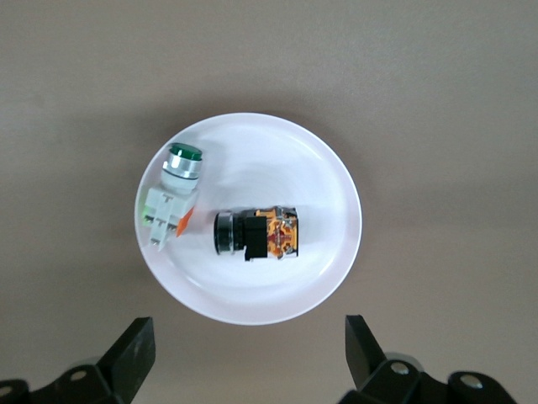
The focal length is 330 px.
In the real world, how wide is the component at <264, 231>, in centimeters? 4.0 centimeters
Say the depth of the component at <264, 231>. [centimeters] 25.9 centimeters
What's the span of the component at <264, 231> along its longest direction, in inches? 2.6 inches
